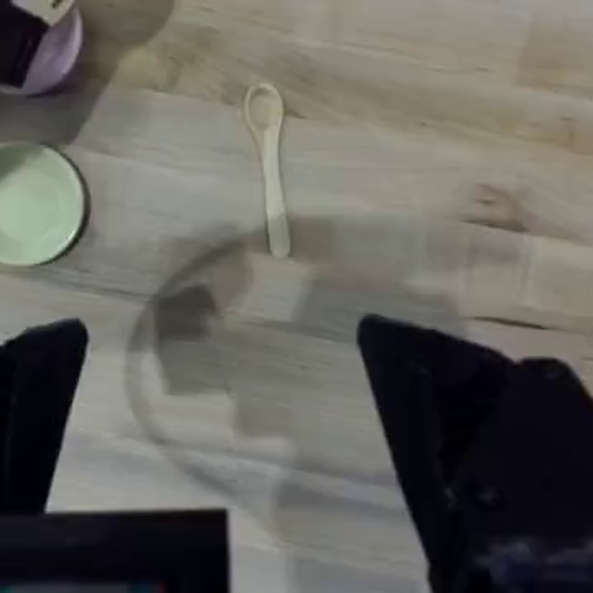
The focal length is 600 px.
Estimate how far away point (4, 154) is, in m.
0.383
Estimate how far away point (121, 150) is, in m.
0.390
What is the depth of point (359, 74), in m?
0.383
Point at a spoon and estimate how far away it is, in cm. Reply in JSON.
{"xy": [264, 101], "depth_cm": 38.3}
